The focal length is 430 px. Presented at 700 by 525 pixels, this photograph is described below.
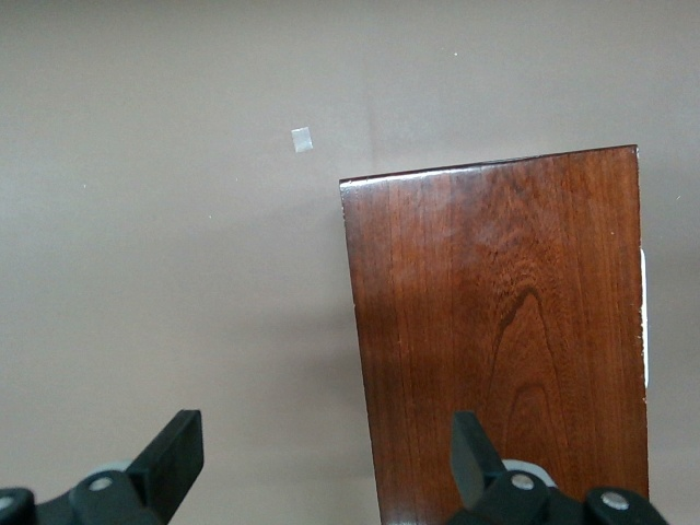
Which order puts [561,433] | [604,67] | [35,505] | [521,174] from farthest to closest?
[604,67] → [561,433] → [521,174] → [35,505]

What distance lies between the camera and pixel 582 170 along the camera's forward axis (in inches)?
14.26

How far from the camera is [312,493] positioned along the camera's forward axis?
0.637 m

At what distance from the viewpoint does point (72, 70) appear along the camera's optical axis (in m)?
0.574

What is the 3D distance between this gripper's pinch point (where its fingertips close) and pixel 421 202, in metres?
0.248

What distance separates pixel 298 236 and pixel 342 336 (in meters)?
0.154

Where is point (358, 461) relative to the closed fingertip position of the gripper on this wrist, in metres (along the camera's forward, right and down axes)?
(0.463, 0.017, 0.226)

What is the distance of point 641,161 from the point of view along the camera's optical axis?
0.555 metres

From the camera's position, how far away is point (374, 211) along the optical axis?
0.374 metres

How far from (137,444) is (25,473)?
0.186 m

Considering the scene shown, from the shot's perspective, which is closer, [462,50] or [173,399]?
[462,50]

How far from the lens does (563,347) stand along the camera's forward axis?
382 mm

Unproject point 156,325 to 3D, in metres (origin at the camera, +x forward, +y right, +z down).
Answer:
(0.615, -0.286, 0.085)

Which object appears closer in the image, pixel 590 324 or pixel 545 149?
pixel 590 324

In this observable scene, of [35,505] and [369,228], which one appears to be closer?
[35,505]

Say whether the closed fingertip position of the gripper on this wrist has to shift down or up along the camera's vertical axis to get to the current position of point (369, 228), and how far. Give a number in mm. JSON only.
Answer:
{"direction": "up", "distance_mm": 97}

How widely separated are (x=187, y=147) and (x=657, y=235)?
65.1 cm

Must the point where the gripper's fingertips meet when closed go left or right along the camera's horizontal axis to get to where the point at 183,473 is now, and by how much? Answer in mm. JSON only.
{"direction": "left", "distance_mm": 45}

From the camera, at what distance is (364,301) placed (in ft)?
1.262

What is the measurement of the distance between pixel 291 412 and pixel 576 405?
388 mm

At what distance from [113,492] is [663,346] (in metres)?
0.691

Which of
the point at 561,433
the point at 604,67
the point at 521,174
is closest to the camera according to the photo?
the point at 521,174

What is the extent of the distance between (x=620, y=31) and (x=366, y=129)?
34.5 centimetres

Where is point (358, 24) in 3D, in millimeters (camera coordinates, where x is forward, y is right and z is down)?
(550, 6, -317)

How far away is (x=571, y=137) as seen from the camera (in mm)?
557

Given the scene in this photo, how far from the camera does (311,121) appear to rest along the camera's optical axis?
1.868ft

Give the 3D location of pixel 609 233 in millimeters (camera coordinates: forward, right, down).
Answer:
(368, 224, -30)
